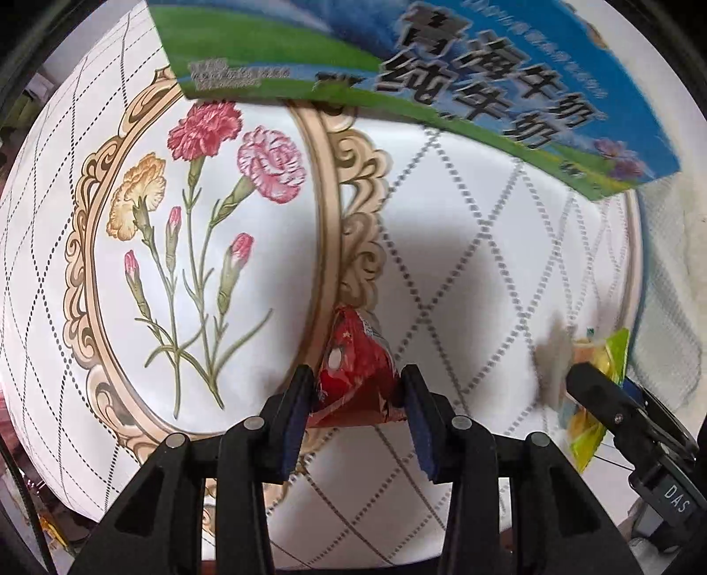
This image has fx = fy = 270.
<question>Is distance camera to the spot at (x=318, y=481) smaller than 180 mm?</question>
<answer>yep</answer>
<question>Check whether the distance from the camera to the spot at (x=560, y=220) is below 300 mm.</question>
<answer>yep</answer>
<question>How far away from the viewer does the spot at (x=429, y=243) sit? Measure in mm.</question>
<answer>The depth is 133 mm.</answer>
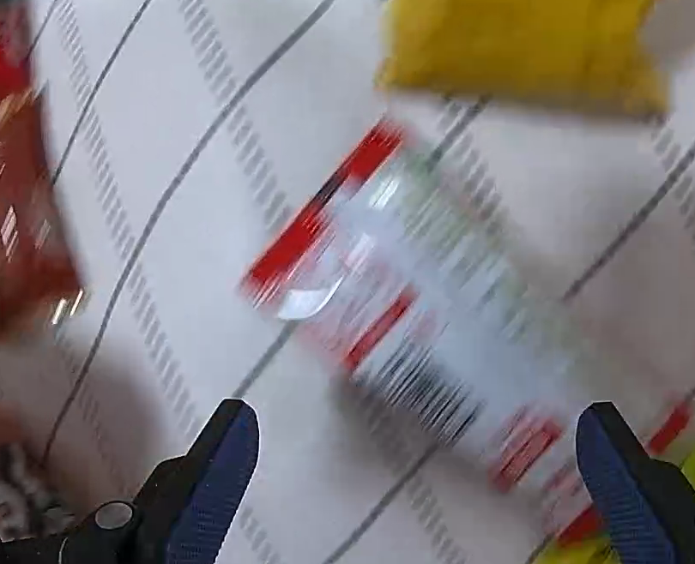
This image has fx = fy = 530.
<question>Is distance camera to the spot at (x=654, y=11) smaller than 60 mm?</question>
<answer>nope</answer>
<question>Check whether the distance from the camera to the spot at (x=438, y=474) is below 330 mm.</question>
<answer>yep</answer>
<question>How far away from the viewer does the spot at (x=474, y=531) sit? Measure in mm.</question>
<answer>The depth is 144 mm.</answer>
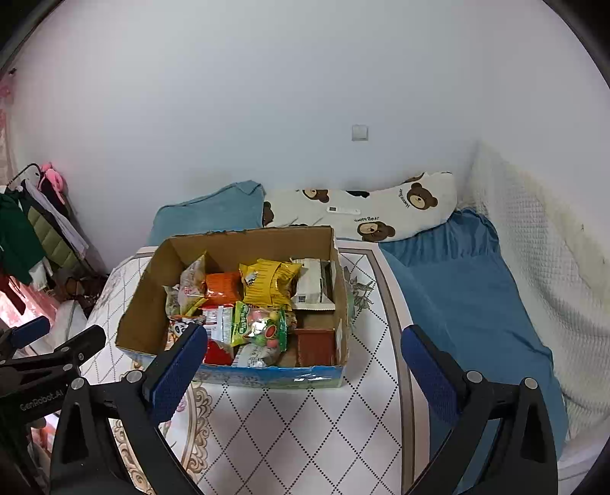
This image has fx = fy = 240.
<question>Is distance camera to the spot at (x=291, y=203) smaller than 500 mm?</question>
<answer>nope</answer>
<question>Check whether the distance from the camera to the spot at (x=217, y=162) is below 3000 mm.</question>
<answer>yep</answer>
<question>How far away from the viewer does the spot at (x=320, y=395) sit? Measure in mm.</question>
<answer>The depth is 305 mm.</answer>
